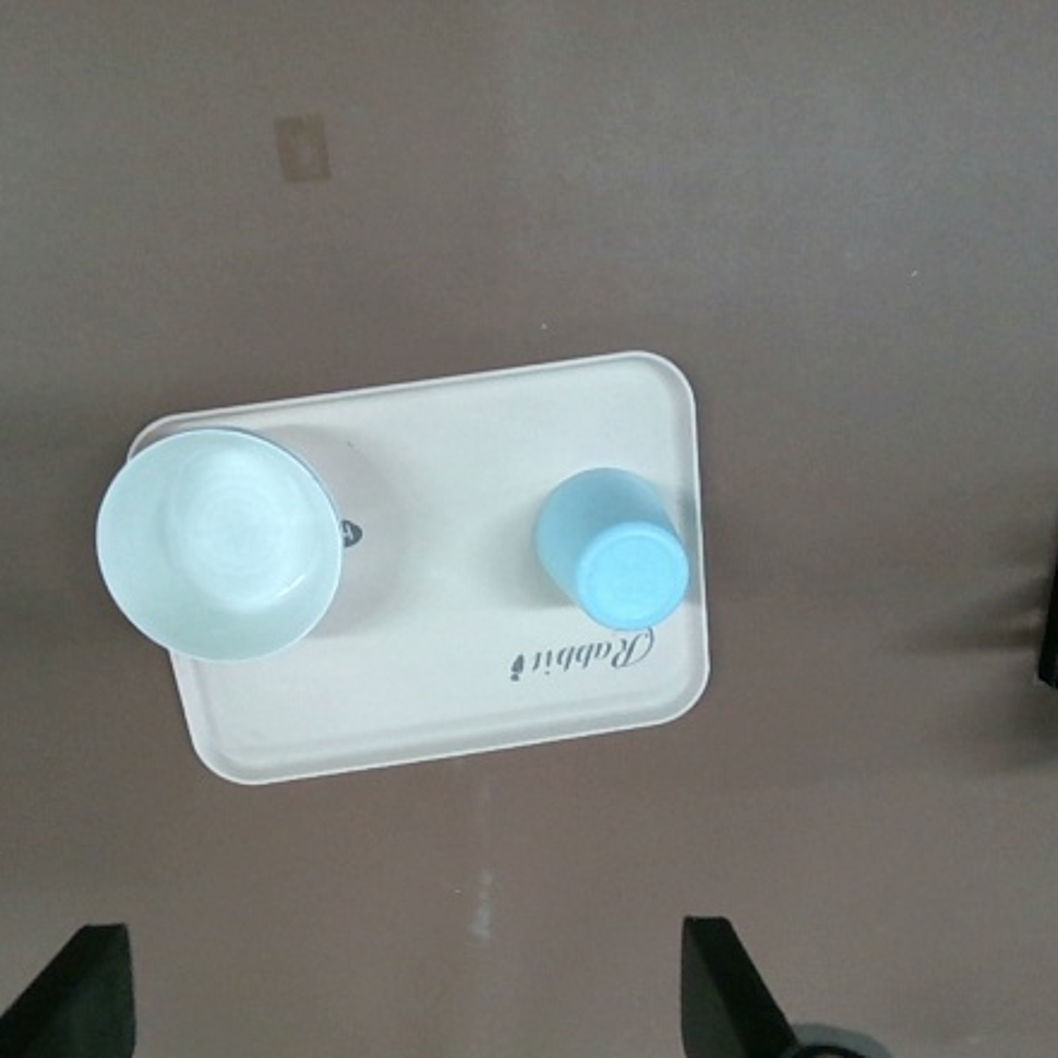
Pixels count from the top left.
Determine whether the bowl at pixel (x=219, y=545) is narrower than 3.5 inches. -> no
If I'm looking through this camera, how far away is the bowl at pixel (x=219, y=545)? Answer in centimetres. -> The bowl at pixel (x=219, y=545) appears at a camera distance of 50.2 centimetres.
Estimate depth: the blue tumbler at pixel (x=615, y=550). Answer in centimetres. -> In this image, the depth of the blue tumbler at pixel (x=615, y=550) is roughly 44.4 centimetres.
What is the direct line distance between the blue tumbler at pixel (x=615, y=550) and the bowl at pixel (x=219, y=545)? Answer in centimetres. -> Going straight from the blue tumbler at pixel (x=615, y=550) to the bowl at pixel (x=219, y=545) covers 21.2 centimetres.
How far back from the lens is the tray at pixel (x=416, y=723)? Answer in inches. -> The estimated depth of the tray at pixel (x=416, y=723) from the camera is 22.0 inches.
